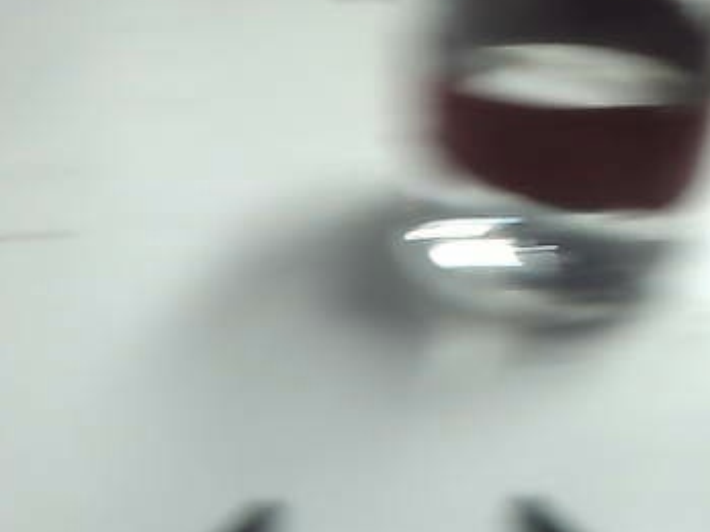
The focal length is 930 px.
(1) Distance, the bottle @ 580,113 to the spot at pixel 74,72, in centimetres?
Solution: 17.0
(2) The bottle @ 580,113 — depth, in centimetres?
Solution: 16.3
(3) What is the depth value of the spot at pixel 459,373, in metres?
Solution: 0.190
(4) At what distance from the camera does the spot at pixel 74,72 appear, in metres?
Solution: 0.278
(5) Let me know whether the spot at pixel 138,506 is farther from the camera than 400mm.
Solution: No.
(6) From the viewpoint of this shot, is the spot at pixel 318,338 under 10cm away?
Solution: No.
